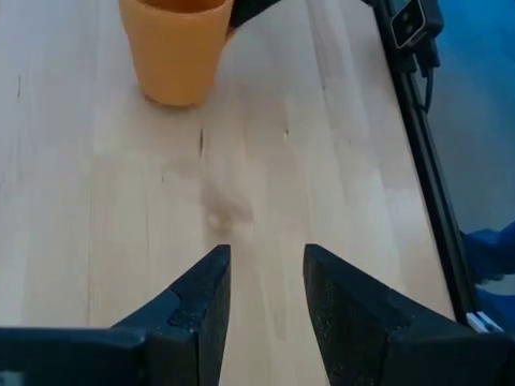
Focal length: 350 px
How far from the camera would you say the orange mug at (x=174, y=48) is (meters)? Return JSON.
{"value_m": 0.265}
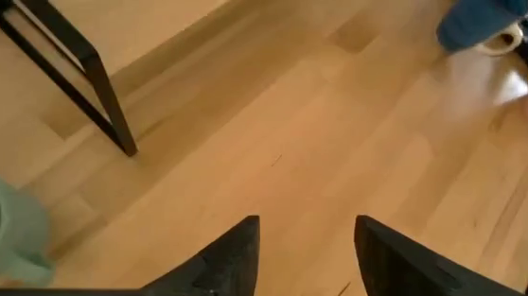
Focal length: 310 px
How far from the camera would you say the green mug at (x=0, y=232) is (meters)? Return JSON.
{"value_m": 0.201}
